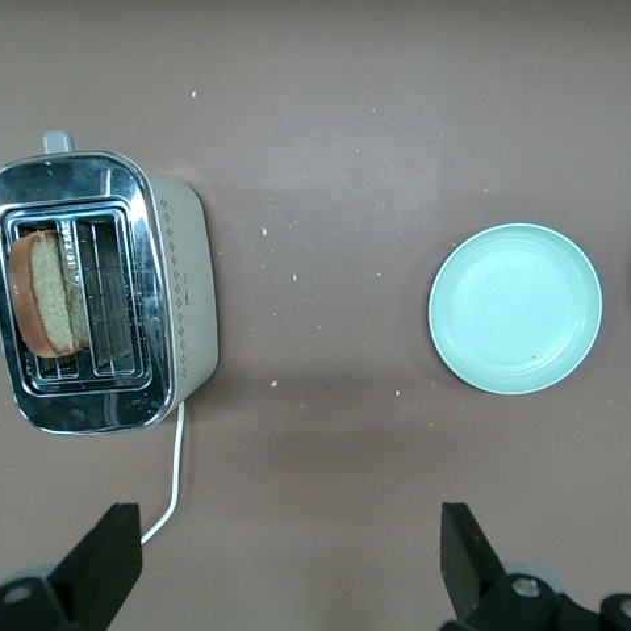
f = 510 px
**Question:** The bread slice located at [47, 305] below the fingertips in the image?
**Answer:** No

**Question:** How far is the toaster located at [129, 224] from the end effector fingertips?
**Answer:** About 33.9 cm

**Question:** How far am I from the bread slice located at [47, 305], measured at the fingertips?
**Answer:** About 33.1 cm

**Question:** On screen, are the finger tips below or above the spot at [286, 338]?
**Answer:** Below

